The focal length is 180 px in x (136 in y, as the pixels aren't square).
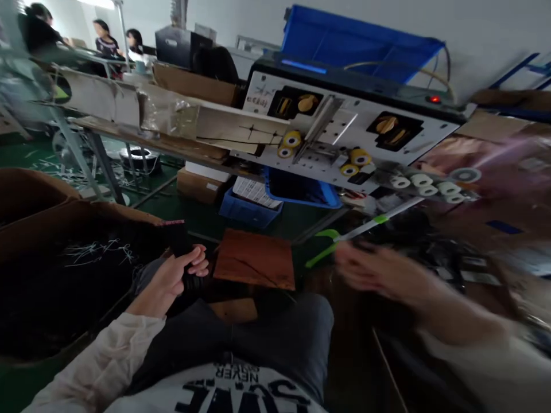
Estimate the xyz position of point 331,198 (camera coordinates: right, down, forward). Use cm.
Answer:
(16.2, -3.2, 59.3)

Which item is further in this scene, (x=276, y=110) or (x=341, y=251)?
(x=276, y=110)

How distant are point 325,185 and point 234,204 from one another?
78.6 centimetres

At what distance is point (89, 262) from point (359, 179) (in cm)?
98.3

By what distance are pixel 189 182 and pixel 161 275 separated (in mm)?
1068

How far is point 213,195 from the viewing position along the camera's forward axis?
4.162 feet

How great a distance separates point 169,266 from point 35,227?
0.805 meters

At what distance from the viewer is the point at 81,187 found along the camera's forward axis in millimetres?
1111

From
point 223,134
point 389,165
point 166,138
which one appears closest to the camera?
point 223,134

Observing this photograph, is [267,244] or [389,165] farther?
[267,244]

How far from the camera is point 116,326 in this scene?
21.6 centimetres

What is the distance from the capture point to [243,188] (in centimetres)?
112.5

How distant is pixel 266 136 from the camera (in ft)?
1.517

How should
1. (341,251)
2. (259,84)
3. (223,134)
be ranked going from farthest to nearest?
(223,134), (259,84), (341,251)

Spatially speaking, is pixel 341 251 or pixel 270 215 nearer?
pixel 341 251

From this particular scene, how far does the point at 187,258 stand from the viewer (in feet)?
0.992

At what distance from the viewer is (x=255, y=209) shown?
1264 millimetres

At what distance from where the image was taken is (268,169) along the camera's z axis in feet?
1.971

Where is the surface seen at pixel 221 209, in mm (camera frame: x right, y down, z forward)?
(-403, 30, 1297)

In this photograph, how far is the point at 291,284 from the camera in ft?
1.985

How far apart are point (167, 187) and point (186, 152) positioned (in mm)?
1033

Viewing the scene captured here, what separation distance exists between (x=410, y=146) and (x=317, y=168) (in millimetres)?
193

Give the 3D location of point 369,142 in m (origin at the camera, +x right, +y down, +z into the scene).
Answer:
(0.210, -0.195, 0.473)
